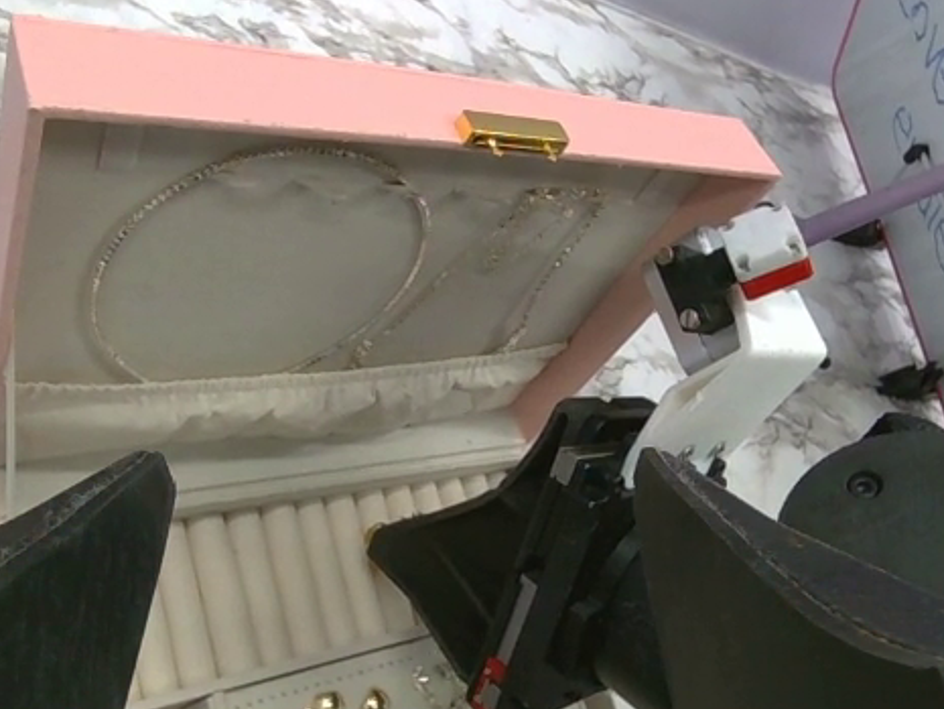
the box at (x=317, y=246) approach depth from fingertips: 4.3in
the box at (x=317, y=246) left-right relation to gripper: left
